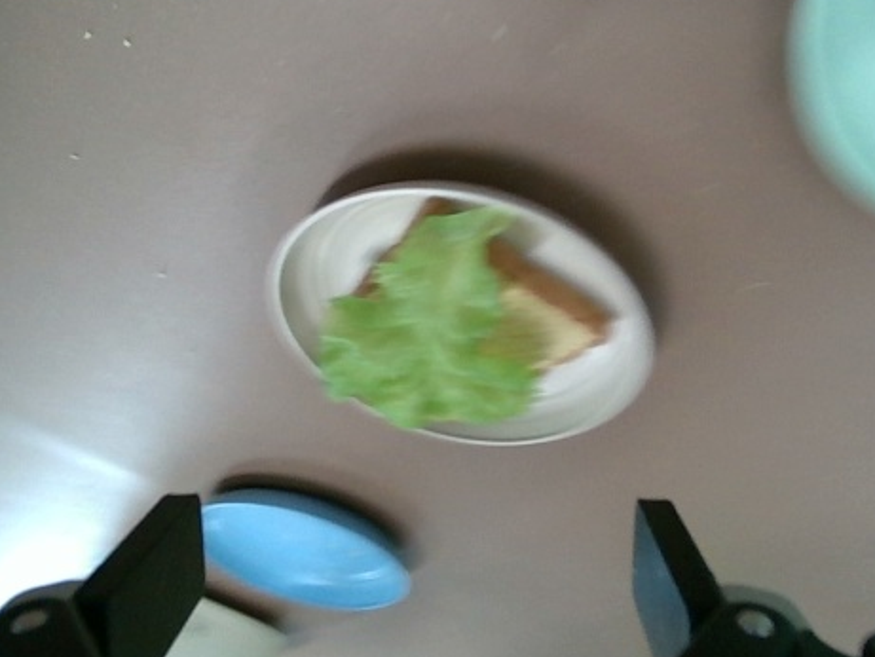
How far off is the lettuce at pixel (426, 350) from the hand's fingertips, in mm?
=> 202 mm
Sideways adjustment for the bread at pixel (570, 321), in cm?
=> 5.9 cm right
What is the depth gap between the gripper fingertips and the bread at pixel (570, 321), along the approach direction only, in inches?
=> 7.9 in
